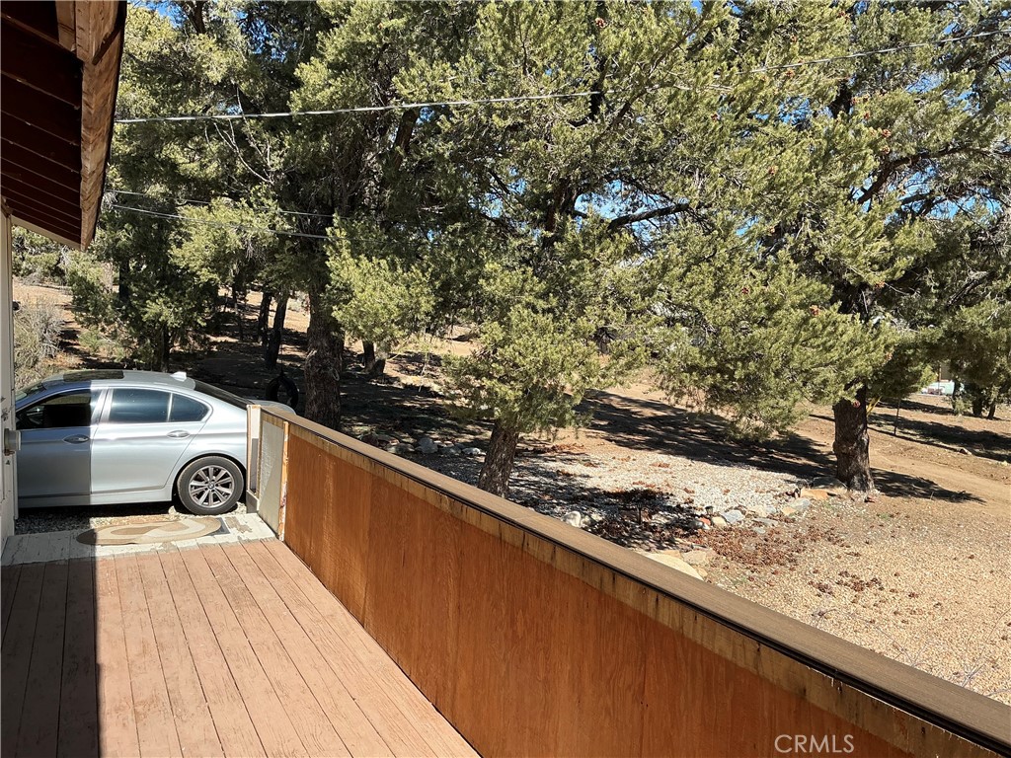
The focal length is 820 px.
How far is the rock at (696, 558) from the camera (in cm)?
768.0
